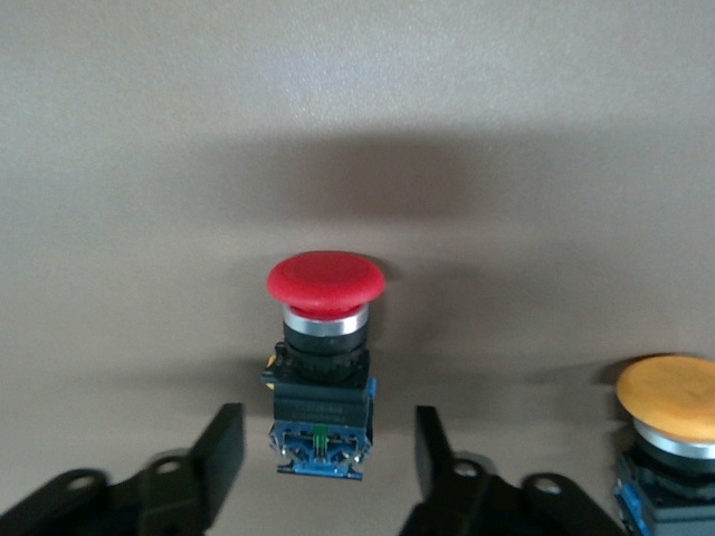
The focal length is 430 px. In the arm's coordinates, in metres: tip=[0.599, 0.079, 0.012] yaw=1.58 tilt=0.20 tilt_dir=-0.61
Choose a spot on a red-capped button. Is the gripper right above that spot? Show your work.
Red-capped button: at (325, 280)
Spot straight below the gripper: (331, 426)
Offset right in the picture ≈ 0.001 m
Offset up in the picture ≈ 0.060 m
Picture right, in the arm's axes = (cos(yaw), sin(yaw)) = (cos(1.58), sin(1.58)) = (-0.009, 1.000)
Picture up, in the arm's axes = (-sin(yaw), cos(yaw)) = (-1.000, -0.009)
Move = offset right × picture right + offset up × picture up = 0.001 × (-0.009, 1.000) + 0.060 × (-1.000, -0.009) = (-0.060, 0.000) m
Target = tip + move = (0.599, 0.079) + (-0.060, 0.000) = (0.539, 0.079) m
Distance to move = √((-0.060)² + 0.000²) = 0.060 m
Lined up (within 0.02 m)? 0.060 ≥ 0.02, so no
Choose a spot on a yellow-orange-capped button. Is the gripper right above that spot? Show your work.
Yellow-orange-capped button: at (670, 403)
Spot straight below the gripper: (331, 426)
Offset right in the picture ≈ 0.114 m
Offset up in the picture ≈ 0.020 m
Picture right, in the arm's axes = (cos(yaw), sin(yaw)) = (cos(1.58), sin(1.58)) = (-0.009, 1.000)
Picture up, in the arm's axes = (-sin(yaw), cos(yaw)) = (-1.000, -0.009)
Move = offset right × picture right + offset up × picture up = 0.114 × (-0.009, 1.000) + 0.020 × (-1.000, -0.009) = (-0.021, 0.114) m
Target = tip + move = (0.599, 0.079) + (-0.021, 0.114) = (0.578, 0.193) m
Distance to move = √((-0.021)² + 0.114²) = 0.116 m
Lined up (within 0.02 m)? 0.116 ≥ 0.02, so no
